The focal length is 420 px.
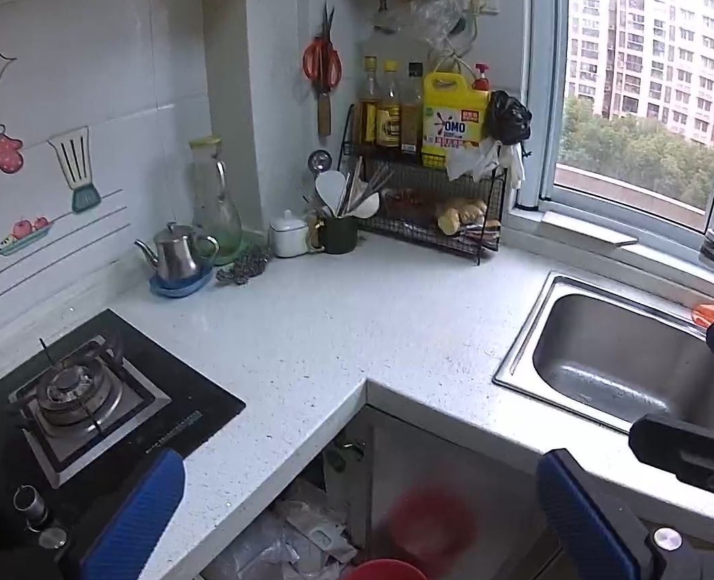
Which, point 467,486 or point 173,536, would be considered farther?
point 467,486

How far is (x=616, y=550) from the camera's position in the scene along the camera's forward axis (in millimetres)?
59

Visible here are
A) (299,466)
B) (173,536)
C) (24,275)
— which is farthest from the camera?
(24,275)

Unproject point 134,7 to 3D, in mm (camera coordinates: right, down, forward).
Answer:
(-426, -565, 588)

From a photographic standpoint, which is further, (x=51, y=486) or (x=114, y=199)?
(x=114, y=199)

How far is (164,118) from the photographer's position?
753mm

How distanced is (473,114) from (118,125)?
27.46 inches

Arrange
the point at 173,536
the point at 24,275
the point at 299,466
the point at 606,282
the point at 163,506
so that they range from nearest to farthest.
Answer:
1. the point at 163,506
2. the point at 173,536
3. the point at 299,466
4. the point at 24,275
5. the point at 606,282

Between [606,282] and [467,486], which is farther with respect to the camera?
[606,282]

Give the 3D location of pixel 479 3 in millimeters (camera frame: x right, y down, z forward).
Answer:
(261, -623, 711)

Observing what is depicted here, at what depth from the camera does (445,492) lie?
1.946 ft

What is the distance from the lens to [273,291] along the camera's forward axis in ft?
2.492

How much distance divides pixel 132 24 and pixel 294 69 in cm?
36.3

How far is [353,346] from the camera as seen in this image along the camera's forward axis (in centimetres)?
61.5

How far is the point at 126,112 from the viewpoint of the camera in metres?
0.675

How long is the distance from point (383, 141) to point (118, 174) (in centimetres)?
57.8

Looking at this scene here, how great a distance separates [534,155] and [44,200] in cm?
101.5

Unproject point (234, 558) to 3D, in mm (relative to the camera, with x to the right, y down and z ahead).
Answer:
(-217, 465, 595)

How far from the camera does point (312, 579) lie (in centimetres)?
82.7

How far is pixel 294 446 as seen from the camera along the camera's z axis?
18.00 inches

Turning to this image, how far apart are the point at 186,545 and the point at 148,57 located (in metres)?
0.833

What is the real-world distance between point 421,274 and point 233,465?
1.688 ft

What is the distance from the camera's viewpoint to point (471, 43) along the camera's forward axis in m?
0.768
